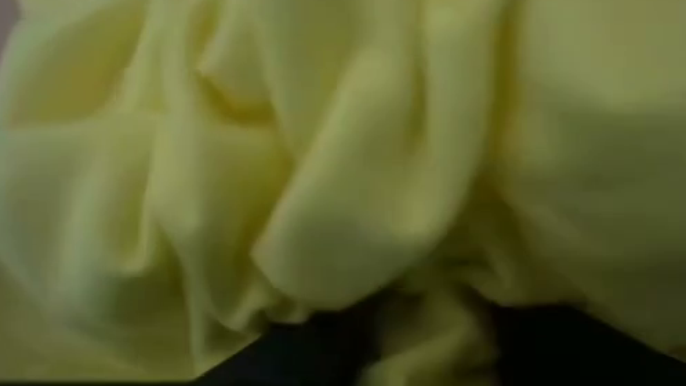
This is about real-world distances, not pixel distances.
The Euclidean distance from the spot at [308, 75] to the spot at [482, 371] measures 6.2 centimeters.
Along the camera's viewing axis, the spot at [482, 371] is 8.1 centimeters out.
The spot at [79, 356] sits 10.0 centimeters from the camera.
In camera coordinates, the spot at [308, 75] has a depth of 7.3 centimeters.
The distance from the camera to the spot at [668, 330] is 7.6 centimeters.
